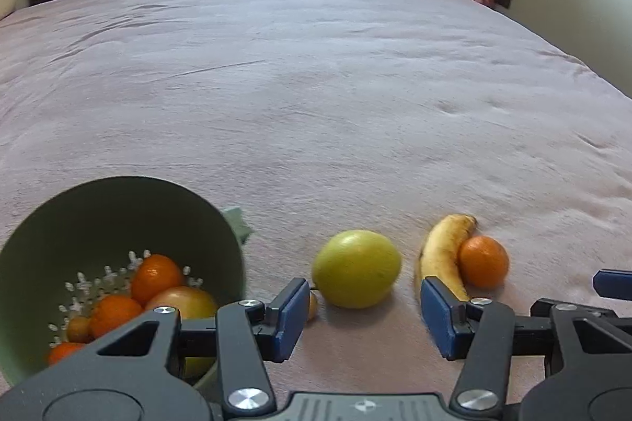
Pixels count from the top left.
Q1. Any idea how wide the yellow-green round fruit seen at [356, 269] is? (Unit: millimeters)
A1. Around 64 millimeters, I'd say.

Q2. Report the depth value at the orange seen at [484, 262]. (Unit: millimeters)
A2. Close to 325 millimeters.

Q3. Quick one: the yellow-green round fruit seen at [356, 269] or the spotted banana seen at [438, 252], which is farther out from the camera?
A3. My answer is the spotted banana.

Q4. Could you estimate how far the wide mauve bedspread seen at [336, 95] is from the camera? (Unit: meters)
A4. 0.581 meters.

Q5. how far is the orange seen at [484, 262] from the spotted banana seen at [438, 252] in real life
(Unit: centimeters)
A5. Around 4.2 centimeters, point to point.

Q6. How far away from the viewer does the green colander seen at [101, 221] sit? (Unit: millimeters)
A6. Depth: 275 millimeters.

